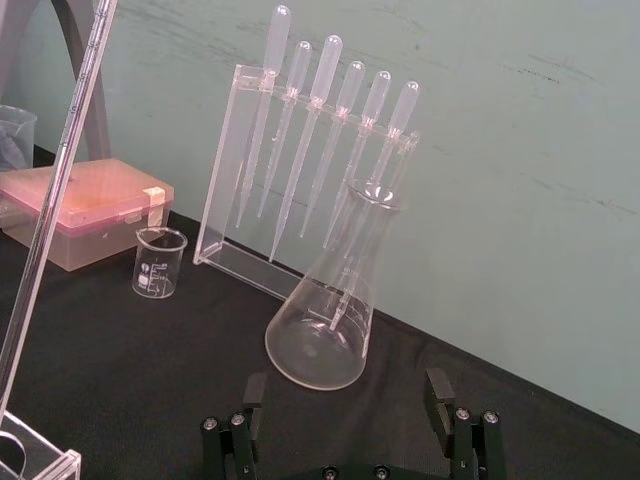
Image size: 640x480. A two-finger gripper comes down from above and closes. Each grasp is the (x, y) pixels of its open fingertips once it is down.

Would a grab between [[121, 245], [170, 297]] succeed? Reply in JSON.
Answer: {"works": true}

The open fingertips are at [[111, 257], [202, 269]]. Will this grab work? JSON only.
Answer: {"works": true}

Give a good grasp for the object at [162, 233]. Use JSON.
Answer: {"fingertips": [[118, 263], [194, 271]]}

